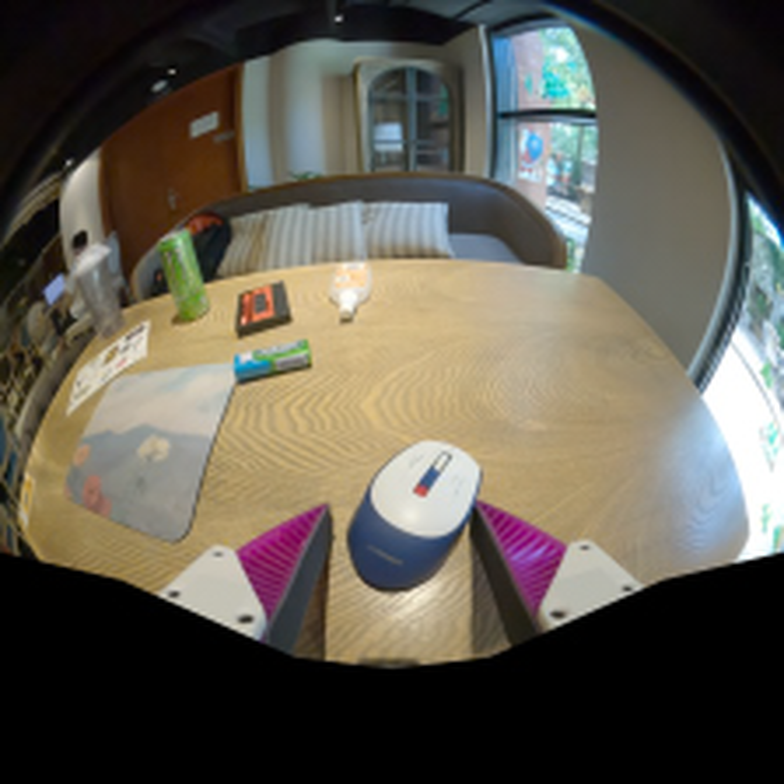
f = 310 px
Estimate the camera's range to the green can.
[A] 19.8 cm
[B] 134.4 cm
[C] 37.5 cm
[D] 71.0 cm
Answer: [C]
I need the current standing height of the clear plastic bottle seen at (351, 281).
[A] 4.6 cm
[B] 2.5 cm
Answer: [B]
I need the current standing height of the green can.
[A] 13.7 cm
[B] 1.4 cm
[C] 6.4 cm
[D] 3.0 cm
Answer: [A]
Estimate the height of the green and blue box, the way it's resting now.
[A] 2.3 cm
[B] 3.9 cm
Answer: [A]
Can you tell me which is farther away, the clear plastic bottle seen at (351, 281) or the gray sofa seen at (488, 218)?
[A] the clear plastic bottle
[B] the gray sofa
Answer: [B]
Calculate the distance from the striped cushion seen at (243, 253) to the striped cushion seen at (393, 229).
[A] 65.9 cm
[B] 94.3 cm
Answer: [A]
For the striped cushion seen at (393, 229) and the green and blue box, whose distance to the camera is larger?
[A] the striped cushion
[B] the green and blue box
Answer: [A]
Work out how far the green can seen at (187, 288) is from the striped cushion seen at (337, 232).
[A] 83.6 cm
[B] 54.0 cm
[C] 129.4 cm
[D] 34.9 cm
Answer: [A]
